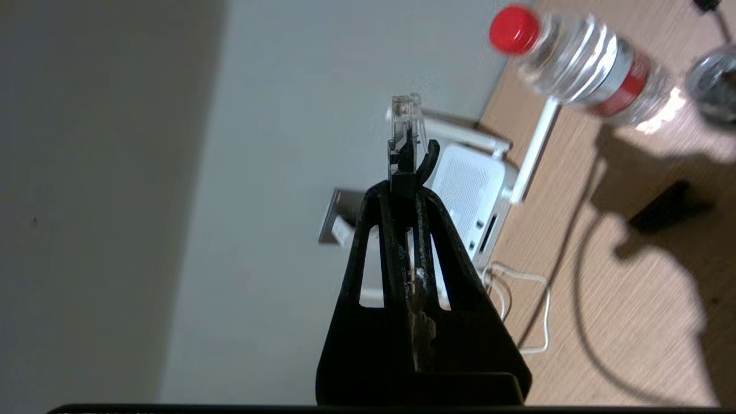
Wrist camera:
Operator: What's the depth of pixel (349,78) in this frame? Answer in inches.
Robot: 17 in
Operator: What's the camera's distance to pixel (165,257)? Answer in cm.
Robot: 43 cm
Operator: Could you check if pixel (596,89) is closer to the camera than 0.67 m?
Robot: Yes
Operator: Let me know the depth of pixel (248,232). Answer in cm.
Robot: 47 cm
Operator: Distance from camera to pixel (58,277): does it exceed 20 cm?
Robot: Yes
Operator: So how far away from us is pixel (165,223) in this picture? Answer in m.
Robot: 0.41 m
